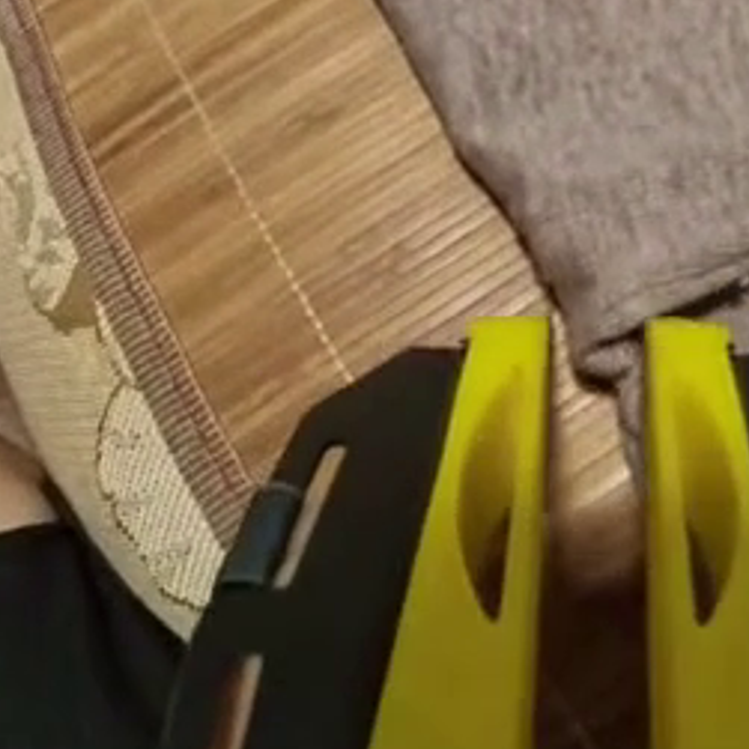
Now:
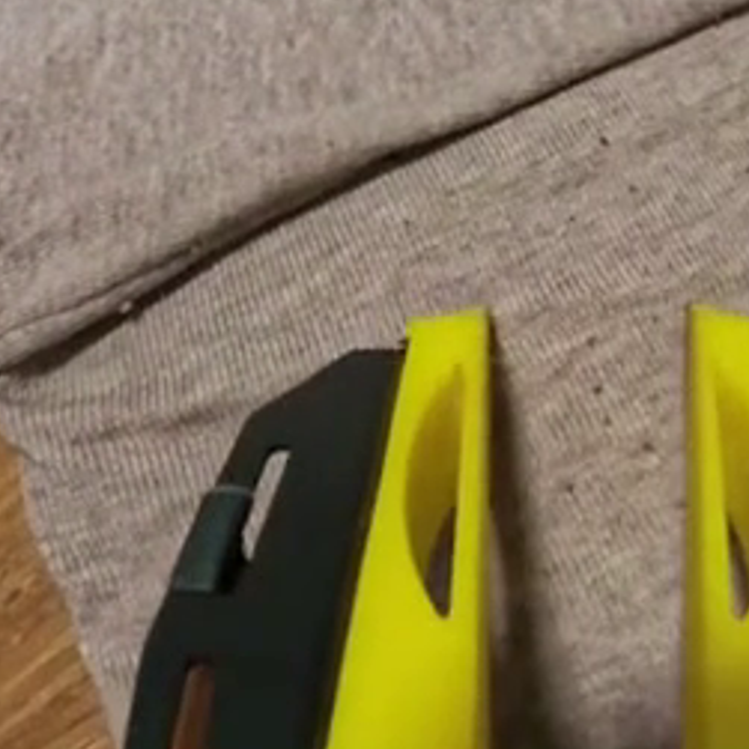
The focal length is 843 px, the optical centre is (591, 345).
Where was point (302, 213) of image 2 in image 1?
out of view
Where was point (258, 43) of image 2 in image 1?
out of view
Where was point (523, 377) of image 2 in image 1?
out of view
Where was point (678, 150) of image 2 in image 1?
out of view
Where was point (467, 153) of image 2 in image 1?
out of view
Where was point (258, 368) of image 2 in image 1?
out of view
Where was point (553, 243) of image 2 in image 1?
out of view
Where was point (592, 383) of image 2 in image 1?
out of view
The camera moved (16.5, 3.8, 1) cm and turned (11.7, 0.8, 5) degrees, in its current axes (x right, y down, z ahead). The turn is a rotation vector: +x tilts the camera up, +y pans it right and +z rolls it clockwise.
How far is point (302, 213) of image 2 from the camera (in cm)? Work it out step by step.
Match in image 1: out of view, so can't triangulate
Depth by eye ≈ 22.6 cm
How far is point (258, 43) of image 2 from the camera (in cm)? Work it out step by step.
Match in image 1: out of view, so can't triangulate
Depth by eye ≈ 25.3 cm
